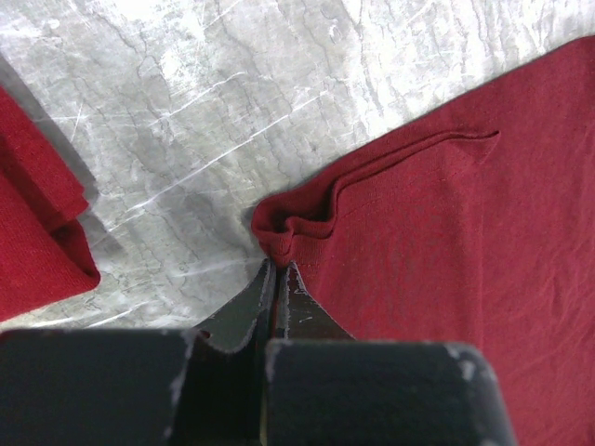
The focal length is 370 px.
Out of the surface at (252,137) and the surface at (80,283), closest to the camera is the surface at (80,283).
Depth-wise, of the surface at (29,265) and the surface at (181,275), the nearer is the surface at (29,265).
The depth at the surface at (528,231) is 8.8 in.
The surface at (165,36) has a depth from the camera of 4.6 in.
